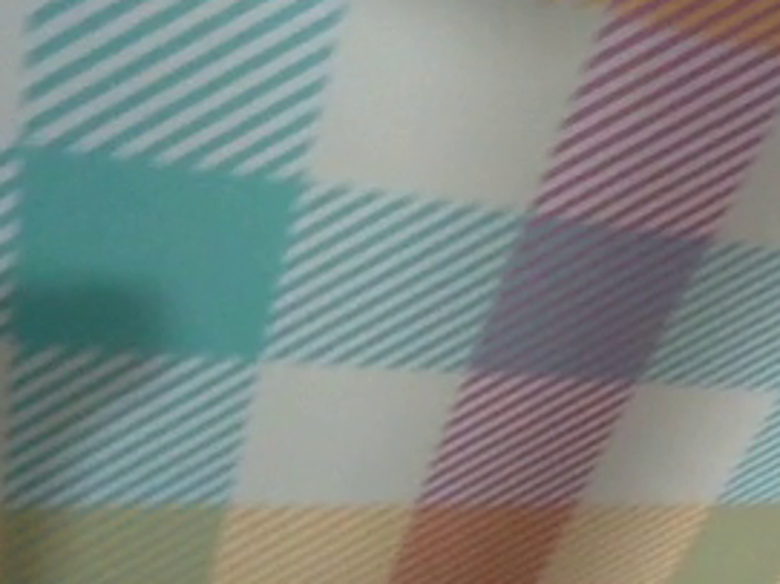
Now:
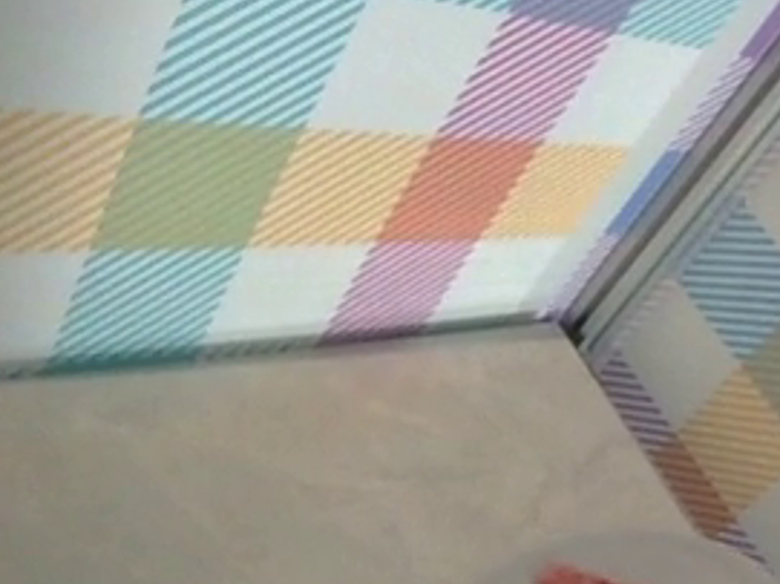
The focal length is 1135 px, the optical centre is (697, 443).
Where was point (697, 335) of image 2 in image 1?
out of view
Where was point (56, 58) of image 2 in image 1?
[669, 467]
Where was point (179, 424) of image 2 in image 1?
out of view
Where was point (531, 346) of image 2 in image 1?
out of view
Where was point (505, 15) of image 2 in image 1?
out of view
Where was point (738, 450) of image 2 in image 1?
out of view
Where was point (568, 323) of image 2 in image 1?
out of view
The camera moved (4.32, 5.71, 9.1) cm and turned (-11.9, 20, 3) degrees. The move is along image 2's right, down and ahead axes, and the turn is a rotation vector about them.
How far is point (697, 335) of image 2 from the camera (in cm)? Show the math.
In image 1: out of view, so can't triangulate
Depth ≈ 90.3 cm
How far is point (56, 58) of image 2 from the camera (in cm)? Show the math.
In image 1: (669, 467)
Lens distortion: too large to triangulate
Depth ≈ 46.8 cm
